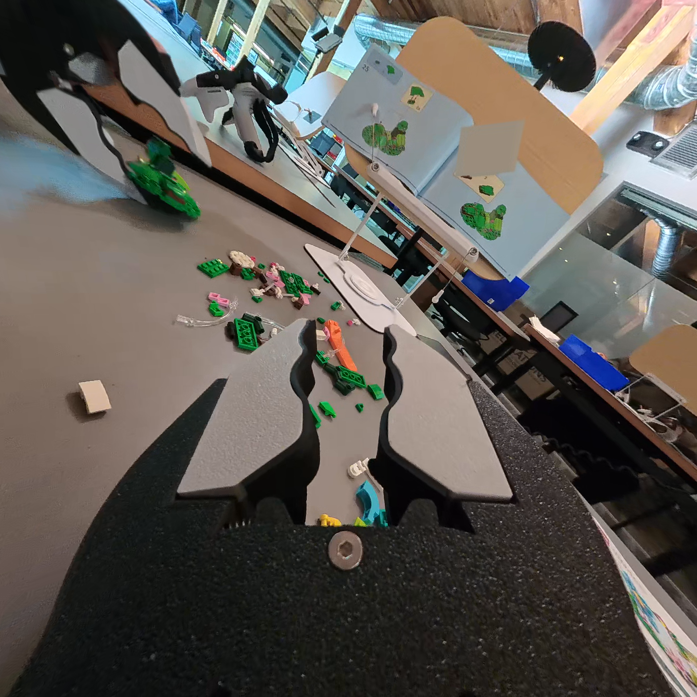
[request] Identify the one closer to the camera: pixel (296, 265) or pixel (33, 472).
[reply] pixel (33, 472)
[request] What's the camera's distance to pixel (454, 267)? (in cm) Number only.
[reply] 280.5
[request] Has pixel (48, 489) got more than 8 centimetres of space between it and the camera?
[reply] Yes.
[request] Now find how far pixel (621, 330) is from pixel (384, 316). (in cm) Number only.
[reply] 366.9
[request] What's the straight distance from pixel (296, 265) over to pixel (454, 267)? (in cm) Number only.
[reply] 269.7
